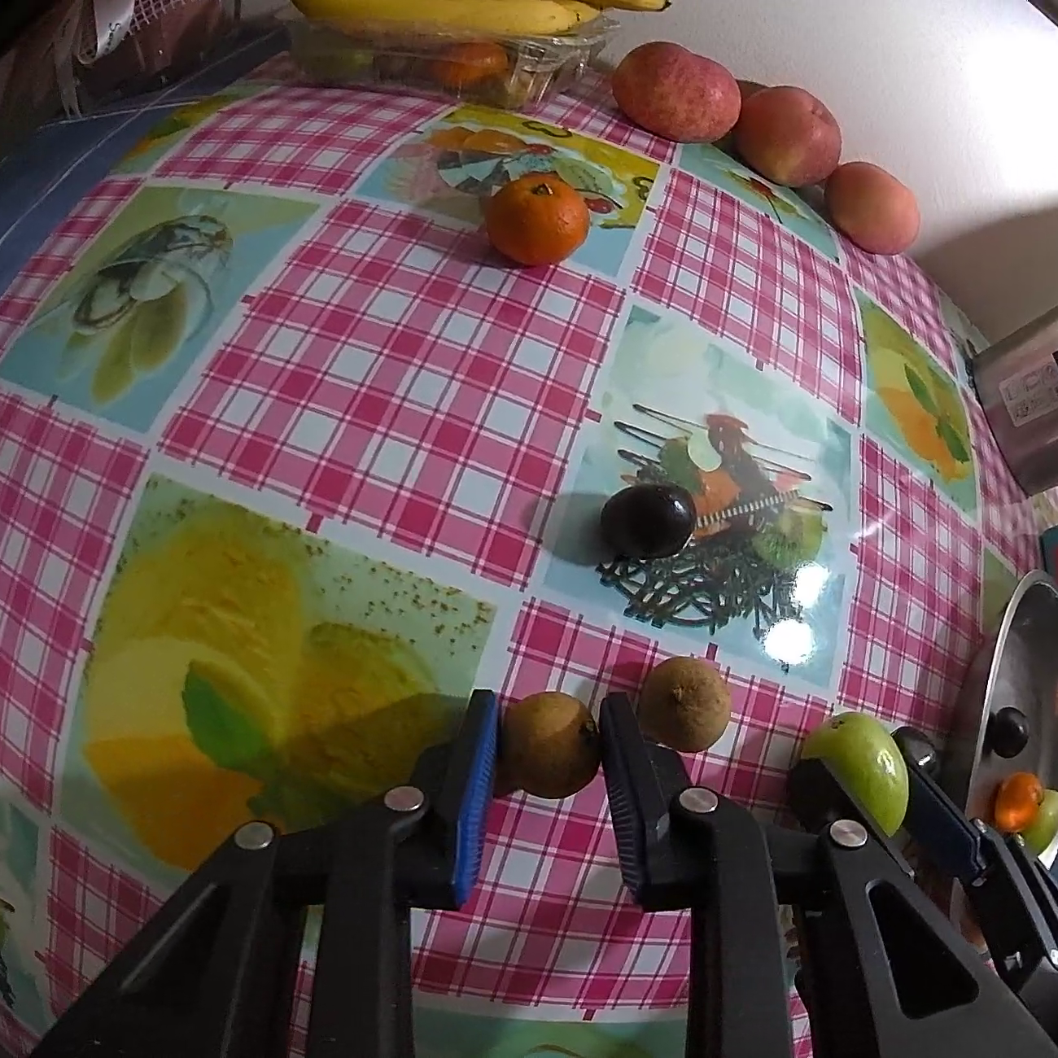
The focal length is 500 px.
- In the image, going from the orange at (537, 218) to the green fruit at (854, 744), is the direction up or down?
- Down
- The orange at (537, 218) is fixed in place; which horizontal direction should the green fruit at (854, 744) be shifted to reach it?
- Left
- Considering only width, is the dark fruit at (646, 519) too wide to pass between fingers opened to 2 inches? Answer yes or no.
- No
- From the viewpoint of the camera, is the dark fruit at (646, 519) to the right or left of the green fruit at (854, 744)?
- Left
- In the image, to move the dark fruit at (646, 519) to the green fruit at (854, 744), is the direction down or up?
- Down
